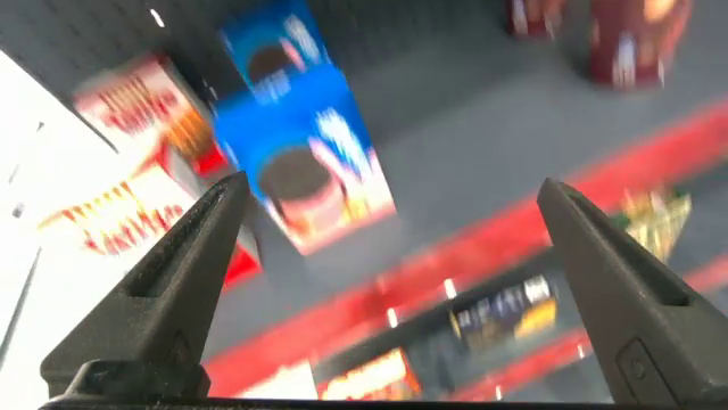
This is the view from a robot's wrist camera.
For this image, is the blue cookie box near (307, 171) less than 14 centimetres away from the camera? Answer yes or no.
no
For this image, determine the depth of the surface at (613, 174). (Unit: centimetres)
31.4 centimetres
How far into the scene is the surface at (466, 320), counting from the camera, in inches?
24.6 inches
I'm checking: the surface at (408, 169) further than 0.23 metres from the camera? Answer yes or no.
yes
